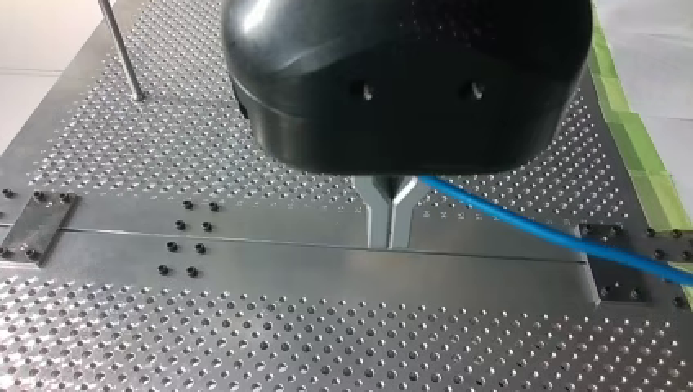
[request] Which has the larger distance to the camera, the spot at pixel (618, 371) or the spot at pixel (138, 157)? Return JSON.
[reply] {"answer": "spot at pixel (138, 157)"}
[request] Which has the larger distance to the camera, the spot at pixel (13, 216) or the spot at pixel (165, 139)? Return JSON.
[reply] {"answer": "spot at pixel (165, 139)"}
[request] Which has the larger distance to the camera, the spot at pixel (664, 120) or the spot at pixel (549, 200)? Return JSON.
[reply] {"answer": "spot at pixel (664, 120)"}
[request] Is the spot at pixel (362, 224) nearer than 80 cm to the camera or not? Return JSON.
[reply] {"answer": true}
[request] How far is the spot at pixel (664, 120) to the spot at pixel (362, 224), in centimeters? Return JSON.
[reply] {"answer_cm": 46.9}
